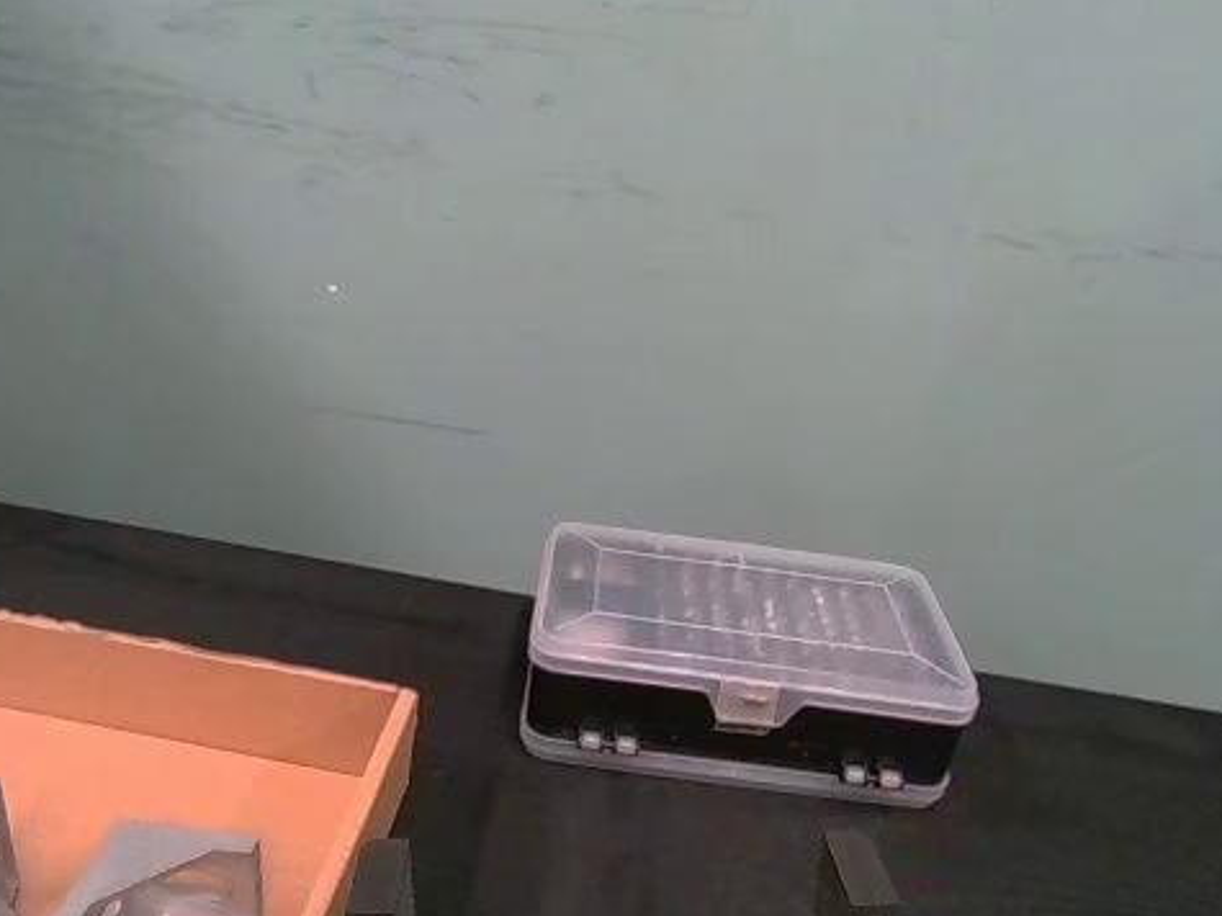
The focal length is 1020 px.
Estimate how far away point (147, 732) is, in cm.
34.9
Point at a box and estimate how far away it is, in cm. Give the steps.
Pixel: (721, 662)
Edge pixels: (530, 637), (976, 695)
Span in the image = √((976 − 530)² + (695 − 637)²) = 450 px
Actual span ≈ 15.5 cm
Depth = focal length × actual span ÷ span in the image = 1020 × 15.5 ÷ 450 = 35.1 cm
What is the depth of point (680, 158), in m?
0.61
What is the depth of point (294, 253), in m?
0.68
